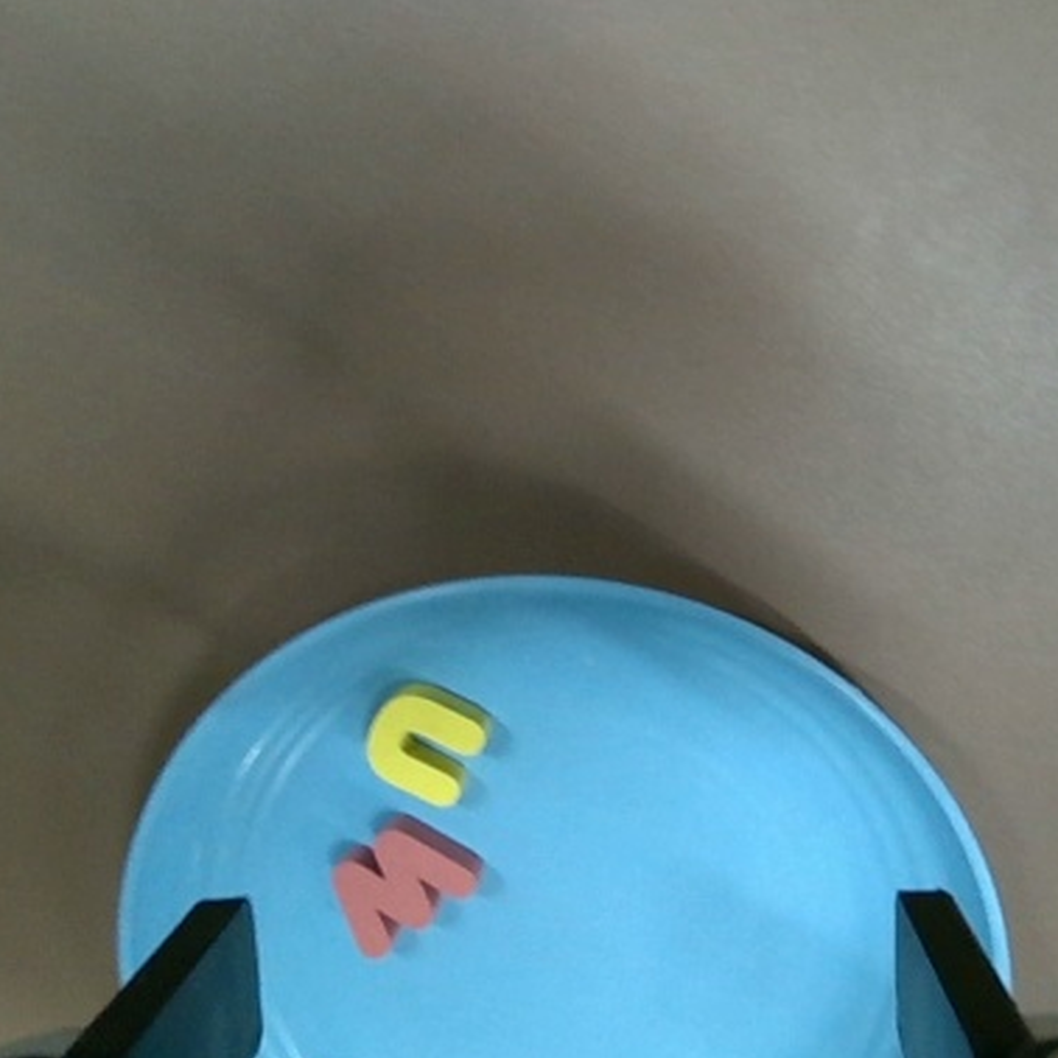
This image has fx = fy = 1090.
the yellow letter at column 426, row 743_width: 0.022m.
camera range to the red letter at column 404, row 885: 0.248m.
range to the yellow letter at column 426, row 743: 0.245m.
